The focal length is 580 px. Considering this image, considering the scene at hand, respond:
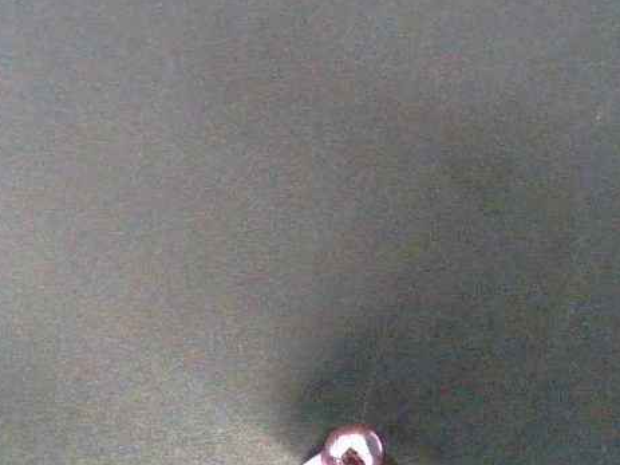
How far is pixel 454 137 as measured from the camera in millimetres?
140

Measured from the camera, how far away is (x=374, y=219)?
0.466ft

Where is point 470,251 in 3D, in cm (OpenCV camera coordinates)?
(3.7, 0.4, 13.5)

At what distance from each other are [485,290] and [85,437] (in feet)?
0.364

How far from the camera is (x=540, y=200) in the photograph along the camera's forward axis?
133 millimetres

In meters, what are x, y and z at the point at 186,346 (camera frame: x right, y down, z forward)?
(-0.032, 0.030, 0.150)

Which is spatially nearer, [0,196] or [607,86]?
[607,86]

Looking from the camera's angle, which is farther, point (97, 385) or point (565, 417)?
point (97, 385)

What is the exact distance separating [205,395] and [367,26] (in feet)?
0.338

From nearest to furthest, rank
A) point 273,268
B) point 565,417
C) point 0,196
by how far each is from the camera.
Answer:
point 565,417
point 273,268
point 0,196

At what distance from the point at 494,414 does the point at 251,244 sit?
0.070 m

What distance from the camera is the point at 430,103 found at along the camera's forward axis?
0.466ft

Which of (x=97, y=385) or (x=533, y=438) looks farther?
(x=97, y=385)

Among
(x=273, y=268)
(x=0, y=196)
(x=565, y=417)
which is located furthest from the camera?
(x=0, y=196)

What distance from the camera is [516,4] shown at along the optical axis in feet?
0.459

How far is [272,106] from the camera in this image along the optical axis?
0.500ft

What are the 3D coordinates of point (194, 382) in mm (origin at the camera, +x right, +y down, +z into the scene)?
(-30, 38, 148)

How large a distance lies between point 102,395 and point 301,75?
0.100 metres

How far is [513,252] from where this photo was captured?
0.436ft

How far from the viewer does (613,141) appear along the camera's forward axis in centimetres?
13.1

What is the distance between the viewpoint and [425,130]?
0.465ft

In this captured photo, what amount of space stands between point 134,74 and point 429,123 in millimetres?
85
